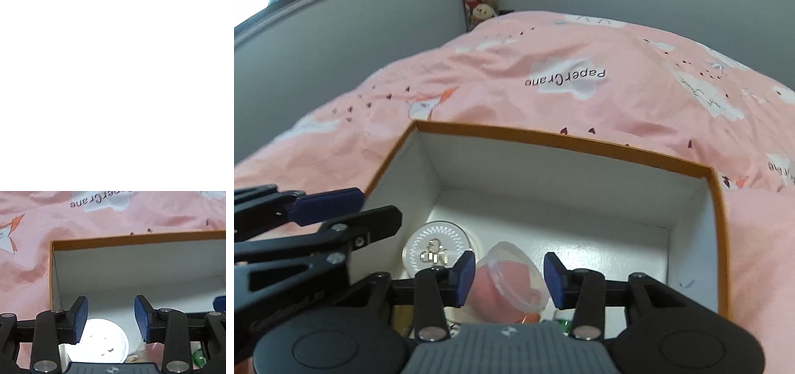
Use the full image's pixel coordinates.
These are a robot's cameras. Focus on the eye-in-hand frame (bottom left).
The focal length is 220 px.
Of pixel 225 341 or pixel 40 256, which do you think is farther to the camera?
pixel 40 256

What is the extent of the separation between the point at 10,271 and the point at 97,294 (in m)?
0.140

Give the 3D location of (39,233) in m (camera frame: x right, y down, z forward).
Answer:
(-0.144, -0.093, 0.419)

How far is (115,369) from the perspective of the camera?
65mm

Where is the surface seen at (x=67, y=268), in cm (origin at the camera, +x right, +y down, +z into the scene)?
(-6.0, -1.8, 29.0)

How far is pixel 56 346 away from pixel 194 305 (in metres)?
0.312

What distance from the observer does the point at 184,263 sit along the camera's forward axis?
33.8 centimetres

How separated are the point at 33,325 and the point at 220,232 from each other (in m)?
0.293

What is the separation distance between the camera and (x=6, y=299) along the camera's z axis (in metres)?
0.287

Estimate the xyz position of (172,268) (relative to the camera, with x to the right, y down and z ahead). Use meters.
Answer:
(0.091, -0.020, 0.341)

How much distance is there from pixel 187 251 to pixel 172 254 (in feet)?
0.082

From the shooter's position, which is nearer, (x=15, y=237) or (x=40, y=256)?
(x=40, y=256)

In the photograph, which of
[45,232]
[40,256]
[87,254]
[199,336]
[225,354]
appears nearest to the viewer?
[225,354]

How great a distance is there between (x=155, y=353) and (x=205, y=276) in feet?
0.674

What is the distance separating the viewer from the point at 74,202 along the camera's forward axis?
561 mm

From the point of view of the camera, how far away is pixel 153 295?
1.169 feet

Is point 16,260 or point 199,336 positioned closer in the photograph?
point 199,336

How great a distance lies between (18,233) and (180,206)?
15.51 inches

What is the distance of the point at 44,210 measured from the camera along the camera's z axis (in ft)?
1.654

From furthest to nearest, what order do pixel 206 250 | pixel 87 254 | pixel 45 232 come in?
pixel 45 232 → pixel 206 250 → pixel 87 254

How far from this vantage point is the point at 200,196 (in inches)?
22.92

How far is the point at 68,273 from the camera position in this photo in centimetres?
29.9

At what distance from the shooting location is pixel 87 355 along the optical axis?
0.257 meters
